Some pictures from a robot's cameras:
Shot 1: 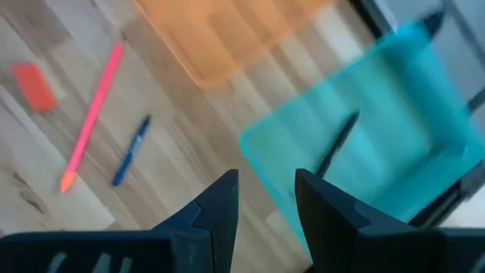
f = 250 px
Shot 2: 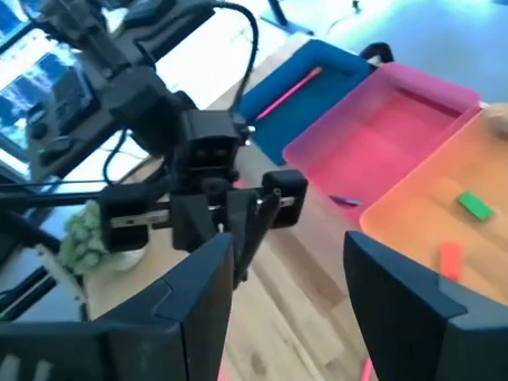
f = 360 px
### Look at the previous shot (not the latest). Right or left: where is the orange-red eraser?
left

